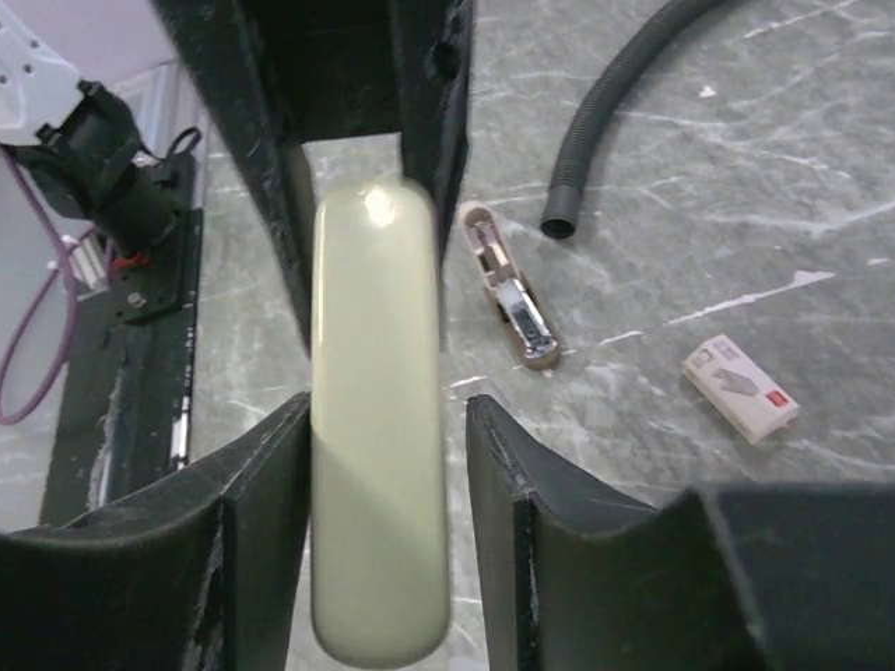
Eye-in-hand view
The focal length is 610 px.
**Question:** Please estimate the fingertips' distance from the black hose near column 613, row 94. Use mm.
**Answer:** 400 mm.

